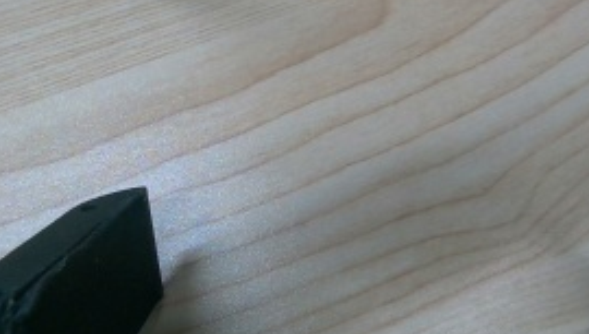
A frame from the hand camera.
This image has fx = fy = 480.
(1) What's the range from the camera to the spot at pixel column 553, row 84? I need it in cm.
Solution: ~15.5 cm.
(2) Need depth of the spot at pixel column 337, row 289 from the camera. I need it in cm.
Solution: ~12.9 cm.
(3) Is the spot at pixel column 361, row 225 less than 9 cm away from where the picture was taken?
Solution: No.
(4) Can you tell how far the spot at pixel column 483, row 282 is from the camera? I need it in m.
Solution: ~0.127 m.
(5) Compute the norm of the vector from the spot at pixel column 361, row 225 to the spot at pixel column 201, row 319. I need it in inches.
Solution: ~2.0 in.
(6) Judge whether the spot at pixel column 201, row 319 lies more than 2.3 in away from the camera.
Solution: Yes.
